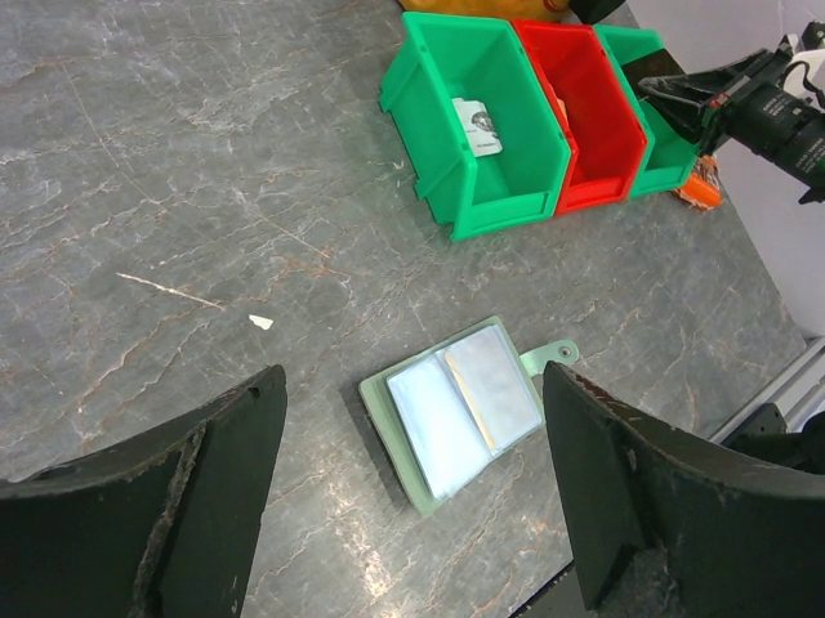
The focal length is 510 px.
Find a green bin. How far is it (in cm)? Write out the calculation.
Location: (471, 58)
Edge pixels: (405, 145), (541, 89)
Size in pixels = √((541 - 405)² + (145 - 89)²) = 147 px
Physical size ≈ 13.2 cm
Distance = focal length × physical size / size in pixels = 510 × 13.2 / 147 = 45.8 cm
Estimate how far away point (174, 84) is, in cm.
37.7
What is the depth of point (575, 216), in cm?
54.5
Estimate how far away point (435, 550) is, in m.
0.365
